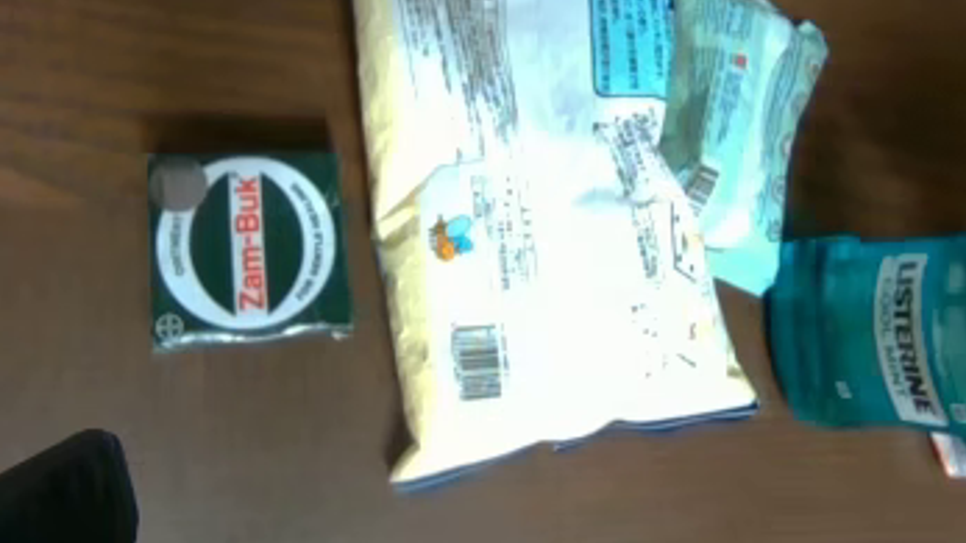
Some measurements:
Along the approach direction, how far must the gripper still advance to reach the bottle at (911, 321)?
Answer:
17.7 centimetres
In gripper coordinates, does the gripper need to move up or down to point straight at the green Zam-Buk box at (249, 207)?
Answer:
down
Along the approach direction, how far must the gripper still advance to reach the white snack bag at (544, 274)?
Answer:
18.8 centimetres
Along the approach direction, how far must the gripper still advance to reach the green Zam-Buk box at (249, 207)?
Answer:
18.6 centimetres
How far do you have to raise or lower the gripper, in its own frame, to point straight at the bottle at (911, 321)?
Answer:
down 10.7 centimetres
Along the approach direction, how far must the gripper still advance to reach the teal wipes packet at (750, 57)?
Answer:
27.2 centimetres
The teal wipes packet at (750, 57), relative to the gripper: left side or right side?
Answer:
right
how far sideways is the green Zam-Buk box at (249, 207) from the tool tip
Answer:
left 9.9 centimetres
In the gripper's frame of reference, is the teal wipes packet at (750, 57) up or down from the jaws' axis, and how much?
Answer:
down 4.8 centimetres
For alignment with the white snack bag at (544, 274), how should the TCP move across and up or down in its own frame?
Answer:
left 0.4 centimetres and down 9.6 centimetres
